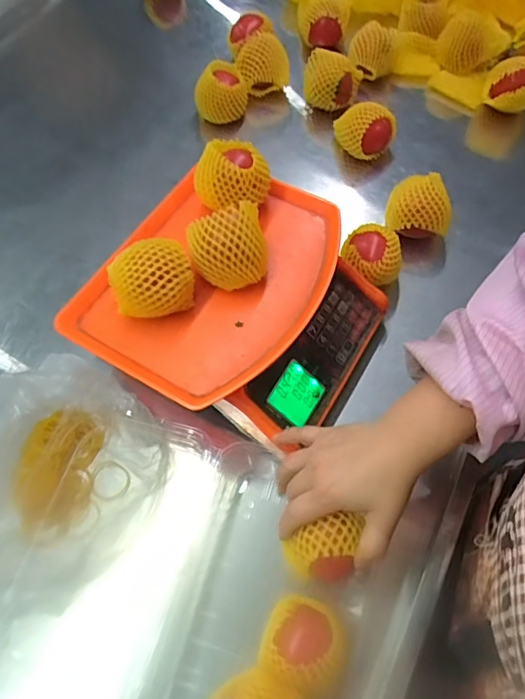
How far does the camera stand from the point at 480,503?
0.512 m

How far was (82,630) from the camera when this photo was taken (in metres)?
0.464

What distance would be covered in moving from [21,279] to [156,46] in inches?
19.35

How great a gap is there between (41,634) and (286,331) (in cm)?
37.6

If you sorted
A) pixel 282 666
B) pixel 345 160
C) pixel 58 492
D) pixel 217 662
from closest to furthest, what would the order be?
pixel 282 666, pixel 217 662, pixel 58 492, pixel 345 160

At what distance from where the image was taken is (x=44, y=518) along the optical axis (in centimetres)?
50.9

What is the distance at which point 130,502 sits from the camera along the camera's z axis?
52.2 centimetres

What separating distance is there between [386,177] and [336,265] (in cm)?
27.0

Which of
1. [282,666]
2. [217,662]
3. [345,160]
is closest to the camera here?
[282,666]

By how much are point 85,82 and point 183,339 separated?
59.5 cm

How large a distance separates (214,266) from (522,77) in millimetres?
572

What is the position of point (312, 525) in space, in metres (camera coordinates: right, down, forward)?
(0.044, 0.155, 0.424)

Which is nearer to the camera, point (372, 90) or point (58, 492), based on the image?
point (58, 492)

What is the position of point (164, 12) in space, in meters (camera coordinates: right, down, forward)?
(-0.189, -0.653, 0.934)

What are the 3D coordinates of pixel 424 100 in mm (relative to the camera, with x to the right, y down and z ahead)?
(270, -414, 800)

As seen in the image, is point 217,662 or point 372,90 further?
point 372,90

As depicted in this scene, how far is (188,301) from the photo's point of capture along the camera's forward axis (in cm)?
47.8

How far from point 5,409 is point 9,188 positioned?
0.387m

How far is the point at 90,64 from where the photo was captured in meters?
0.826

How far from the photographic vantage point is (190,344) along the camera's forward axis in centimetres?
47.8

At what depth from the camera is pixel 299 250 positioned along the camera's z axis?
53.1 centimetres

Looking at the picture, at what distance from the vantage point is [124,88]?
80.8 centimetres
